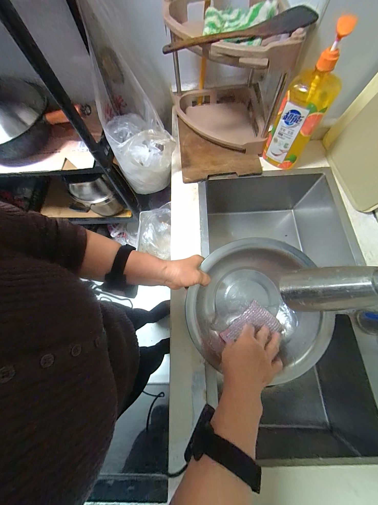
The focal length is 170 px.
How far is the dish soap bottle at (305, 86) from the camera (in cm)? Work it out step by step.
Endpoints: (357, 18), (267, 162)
Actual size ~ 44.0 cm
Size in the image = sqrt((357 - 267)**2 + (162 - 18)**2) = 170 px
Depth = focal length * actual size / size in the image = 170 * 44.0 / 170 = 44.0 cm
